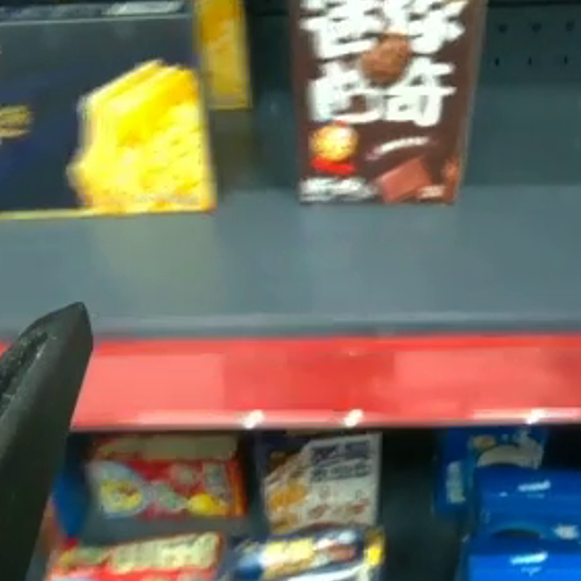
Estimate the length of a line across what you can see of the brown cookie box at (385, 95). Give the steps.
Physical size ≈ 9.0 cm
Edge pixels: (296, 95), (472, 95)
Size in pixels = 472 - 296 = 176 px
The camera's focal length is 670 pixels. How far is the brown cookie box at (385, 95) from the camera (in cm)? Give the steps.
Depth = focal length · physical size / size in pixels = 670 · 9.0 / 176 = 34.3 cm
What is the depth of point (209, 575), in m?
0.590
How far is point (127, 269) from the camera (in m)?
0.347
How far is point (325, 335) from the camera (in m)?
0.311
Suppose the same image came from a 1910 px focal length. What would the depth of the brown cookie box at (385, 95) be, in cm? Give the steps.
Depth = focal length · physical size / size in pixels = 1910 · 9.0 / 176 = 97.7 cm
